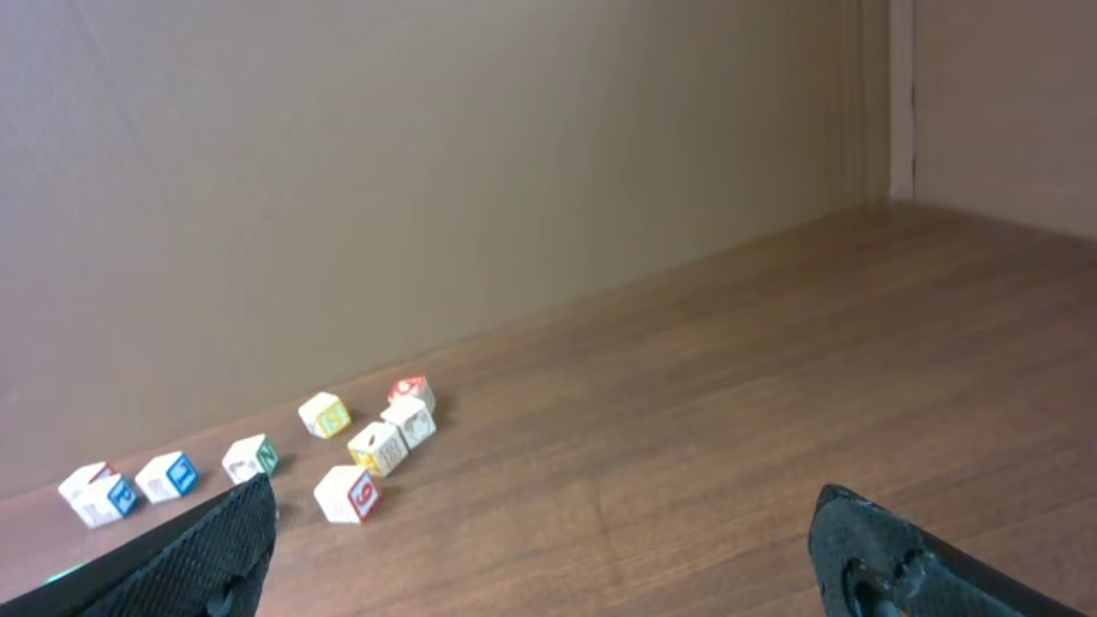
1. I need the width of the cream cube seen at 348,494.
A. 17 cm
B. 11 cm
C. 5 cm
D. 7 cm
C
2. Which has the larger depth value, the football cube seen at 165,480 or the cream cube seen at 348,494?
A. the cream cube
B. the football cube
B
